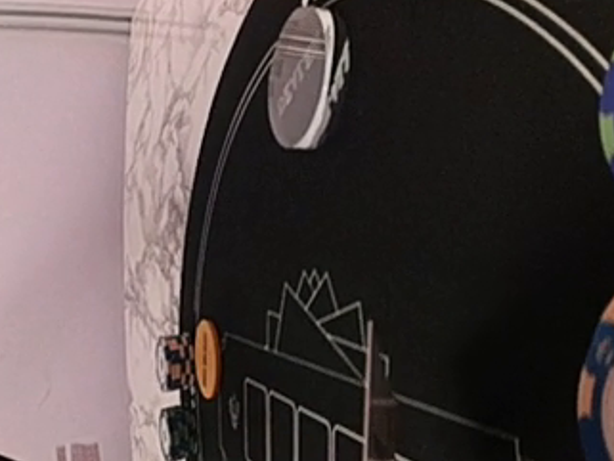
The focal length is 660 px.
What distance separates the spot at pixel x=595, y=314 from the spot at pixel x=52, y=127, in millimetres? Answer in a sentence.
Measured point to point, the spot at pixel x=595, y=314 and the spot at pixel x=52, y=127 are 786 millimetres apart.

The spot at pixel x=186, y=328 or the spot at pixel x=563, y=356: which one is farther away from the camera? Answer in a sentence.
Of the spot at pixel x=186, y=328 and the spot at pixel x=563, y=356, the one with the larger depth is the spot at pixel x=186, y=328.

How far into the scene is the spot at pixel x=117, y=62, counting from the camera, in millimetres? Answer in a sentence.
The camera sees the spot at pixel x=117, y=62 at a depth of 836 millimetres.

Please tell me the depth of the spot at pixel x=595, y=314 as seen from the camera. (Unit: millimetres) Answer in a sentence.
Looking through the camera, the spot at pixel x=595, y=314 is about 133 millimetres away.

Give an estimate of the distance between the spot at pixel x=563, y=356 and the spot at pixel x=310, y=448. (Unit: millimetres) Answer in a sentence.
The straight-line distance between the spot at pixel x=563, y=356 and the spot at pixel x=310, y=448 is 153 millimetres.

